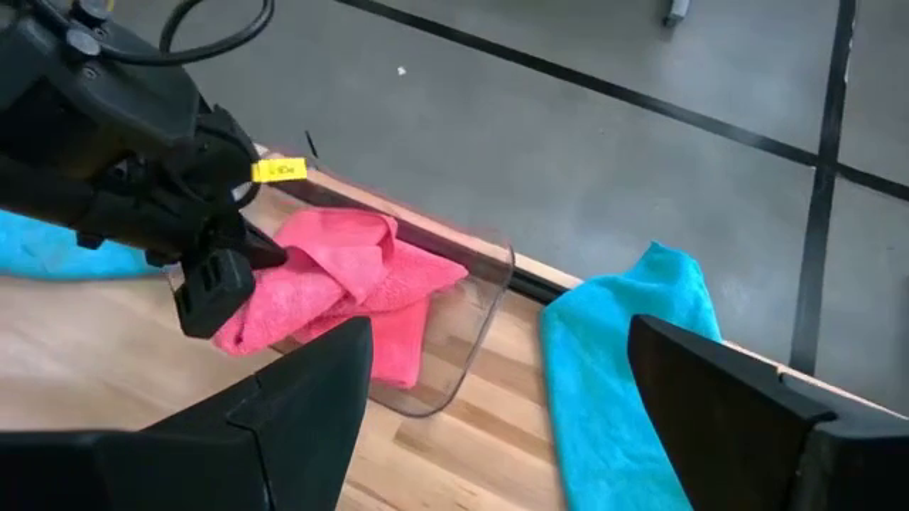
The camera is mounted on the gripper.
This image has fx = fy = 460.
To look directly at the teal towel seen at (619, 477), should a person facing the camera head-on turn right or left?
A. right
B. left
B. left
Which thirds line would the teal towel seen at (619, 477) have to cross the centre of the frame to reach: left or right?
A. right
B. left
B. left
